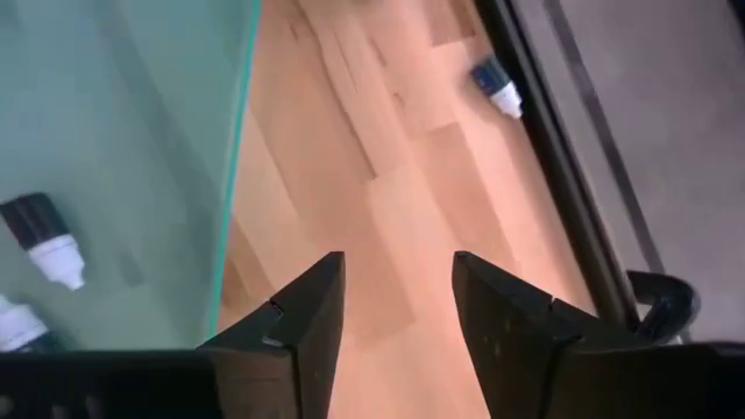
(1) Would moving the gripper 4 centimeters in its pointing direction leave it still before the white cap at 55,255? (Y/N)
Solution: Y
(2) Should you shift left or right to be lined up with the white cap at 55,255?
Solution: Left
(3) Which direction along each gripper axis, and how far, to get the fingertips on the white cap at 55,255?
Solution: Left: 16.8 centimeters, down: 3.1 centimeters, forward: 7.1 centimeters
